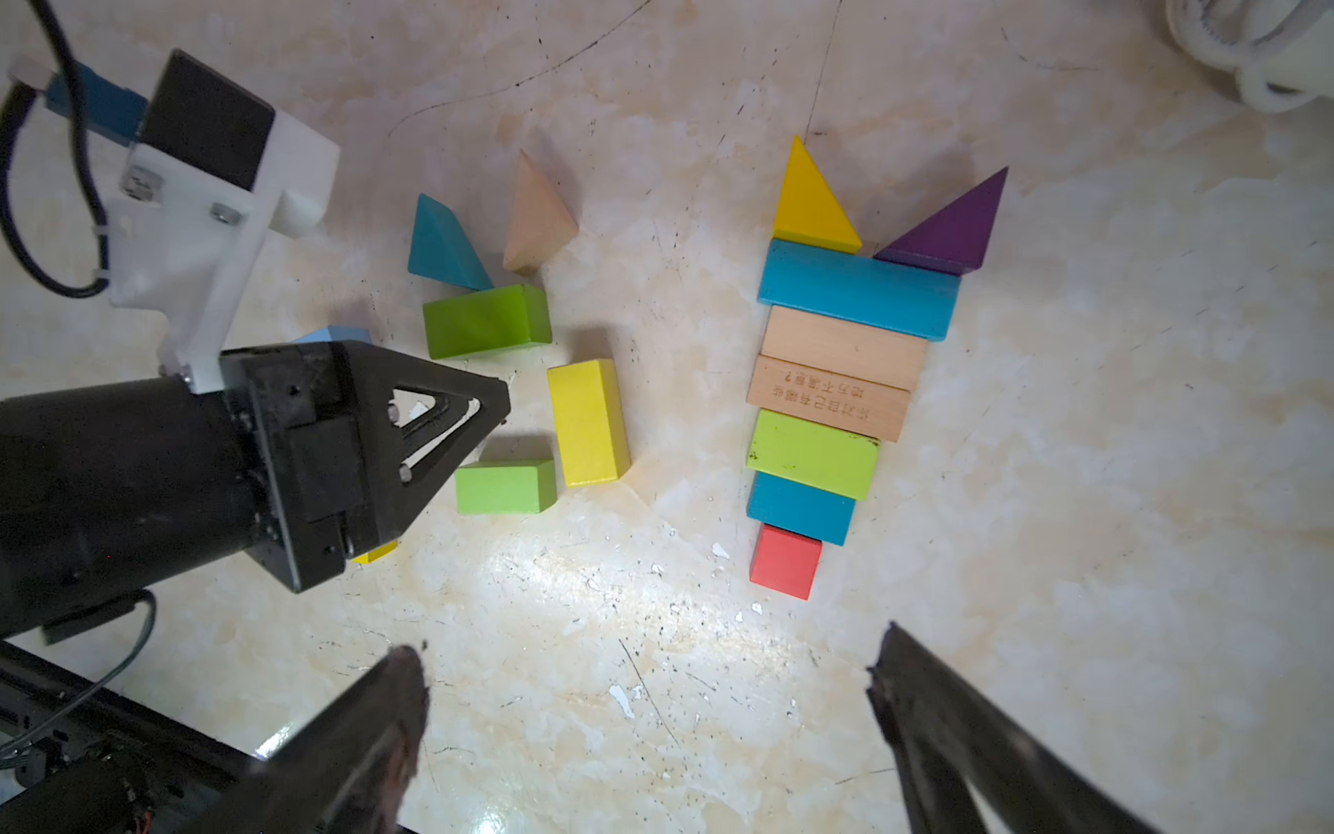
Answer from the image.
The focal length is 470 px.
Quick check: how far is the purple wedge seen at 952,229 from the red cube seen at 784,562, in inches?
6.5 inches
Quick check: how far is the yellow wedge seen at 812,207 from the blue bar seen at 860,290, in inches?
1.7 inches
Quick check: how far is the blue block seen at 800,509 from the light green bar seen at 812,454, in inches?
1.1 inches
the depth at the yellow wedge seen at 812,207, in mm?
217 millimeters
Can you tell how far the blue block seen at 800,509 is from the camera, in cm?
24.1 centimeters
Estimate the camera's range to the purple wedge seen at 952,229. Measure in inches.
8.2 inches
